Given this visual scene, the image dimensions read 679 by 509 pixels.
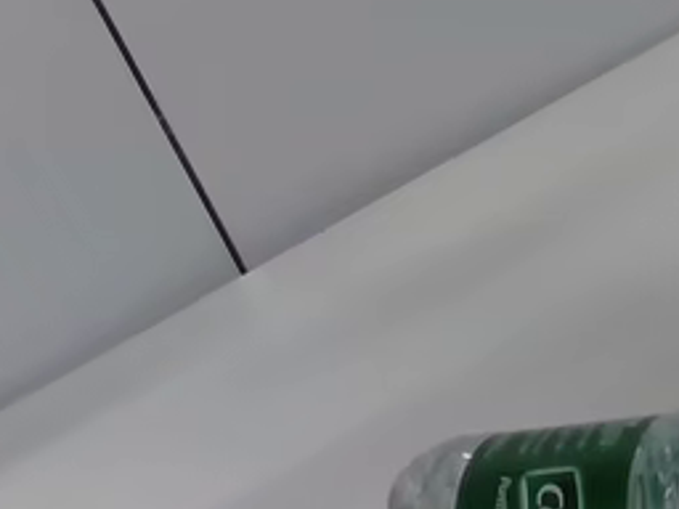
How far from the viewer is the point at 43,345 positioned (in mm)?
863

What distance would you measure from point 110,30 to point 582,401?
380 mm

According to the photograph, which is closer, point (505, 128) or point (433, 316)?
point (433, 316)

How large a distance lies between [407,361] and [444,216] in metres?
0.161

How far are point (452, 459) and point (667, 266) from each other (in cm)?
22.8

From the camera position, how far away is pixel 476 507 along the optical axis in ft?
1.392

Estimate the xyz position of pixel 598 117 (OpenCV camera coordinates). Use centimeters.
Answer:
(13.7, -7.3, 84.6)

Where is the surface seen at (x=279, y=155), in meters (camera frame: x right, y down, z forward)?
(-0.032, -0.054, 0.884)

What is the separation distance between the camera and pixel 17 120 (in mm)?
834

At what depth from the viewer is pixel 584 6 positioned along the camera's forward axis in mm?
905

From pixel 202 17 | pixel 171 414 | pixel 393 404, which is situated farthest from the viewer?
pixel 202 17

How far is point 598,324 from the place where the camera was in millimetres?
622

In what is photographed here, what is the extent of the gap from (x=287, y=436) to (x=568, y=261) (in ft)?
0.470

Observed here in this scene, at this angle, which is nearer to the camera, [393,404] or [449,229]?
[393,404]

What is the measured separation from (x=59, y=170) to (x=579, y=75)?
0.970 ft

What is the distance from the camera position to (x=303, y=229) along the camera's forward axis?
0.902m

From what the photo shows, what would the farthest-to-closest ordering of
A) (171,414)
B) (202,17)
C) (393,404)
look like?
(202,17)
(171,414)
(393,404)

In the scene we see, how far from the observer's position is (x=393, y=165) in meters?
0.903

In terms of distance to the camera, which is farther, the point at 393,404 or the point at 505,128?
the point at 505,128

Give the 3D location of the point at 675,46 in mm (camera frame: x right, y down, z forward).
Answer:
(190, -118, 902)

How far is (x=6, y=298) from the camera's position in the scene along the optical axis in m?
0.851

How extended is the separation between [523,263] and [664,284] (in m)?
0.098

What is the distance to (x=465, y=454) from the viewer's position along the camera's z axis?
44.1 cm
